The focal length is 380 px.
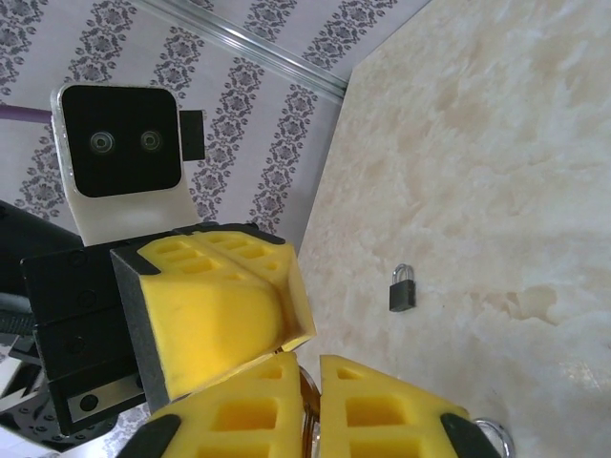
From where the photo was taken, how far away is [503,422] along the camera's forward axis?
0.859ft

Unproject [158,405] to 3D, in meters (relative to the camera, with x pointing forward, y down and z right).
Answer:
(0.112, 0.052, -0.044)

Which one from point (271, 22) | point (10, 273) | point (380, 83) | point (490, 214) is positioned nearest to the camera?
point (10, 273)

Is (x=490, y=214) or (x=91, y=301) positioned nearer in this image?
(x=91, y=301)

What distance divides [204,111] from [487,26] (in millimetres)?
545

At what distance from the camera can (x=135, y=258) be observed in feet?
0.384

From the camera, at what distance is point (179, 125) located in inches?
6.25

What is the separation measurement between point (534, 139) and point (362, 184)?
29.2 centimetres

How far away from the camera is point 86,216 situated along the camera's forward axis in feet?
0.481

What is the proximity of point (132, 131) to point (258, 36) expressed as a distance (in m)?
0.732

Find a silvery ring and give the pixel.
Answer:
[489,430]

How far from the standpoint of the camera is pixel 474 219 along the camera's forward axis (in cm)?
34.6

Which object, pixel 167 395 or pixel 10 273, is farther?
pixel 10 273

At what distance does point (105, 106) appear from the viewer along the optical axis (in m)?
0.140

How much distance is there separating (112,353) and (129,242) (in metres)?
0.042

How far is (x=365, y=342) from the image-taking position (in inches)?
17.62

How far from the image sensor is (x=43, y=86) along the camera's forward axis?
0.669 metres

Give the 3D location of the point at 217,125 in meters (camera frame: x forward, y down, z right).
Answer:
(0.782, -0.225, -0.185)
